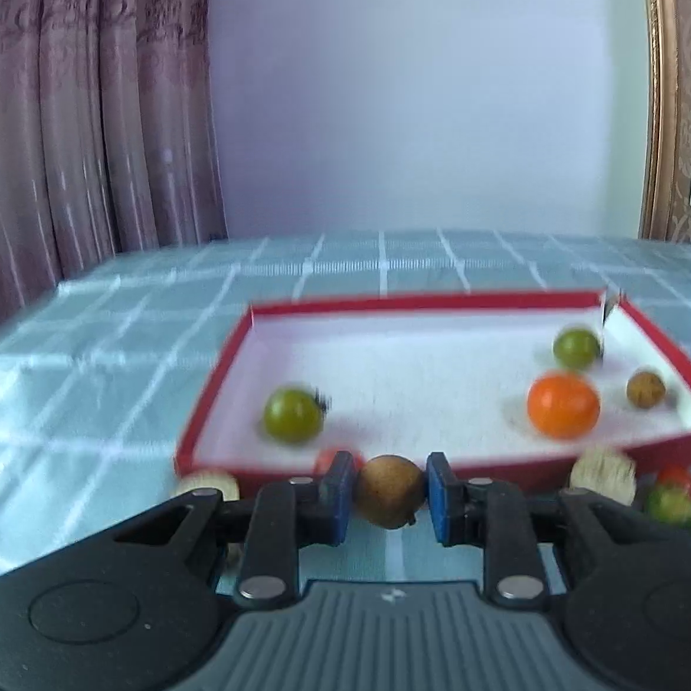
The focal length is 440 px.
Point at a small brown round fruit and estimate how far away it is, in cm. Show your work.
Pixel: (389, 492)
Endpoints: (380, 527), (400, 456)
Size in the image = √((400 − 380)² + (527 − 456)²) = 74 px
Actual size ≈ 2.3 cm
Distance from the camera = focal length × actual size ÷ size in the image = 440 × 2.3 ÷ 74 = 13.7 cm
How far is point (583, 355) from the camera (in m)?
0.291
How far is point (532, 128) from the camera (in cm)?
97.6
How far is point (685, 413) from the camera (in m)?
0.252
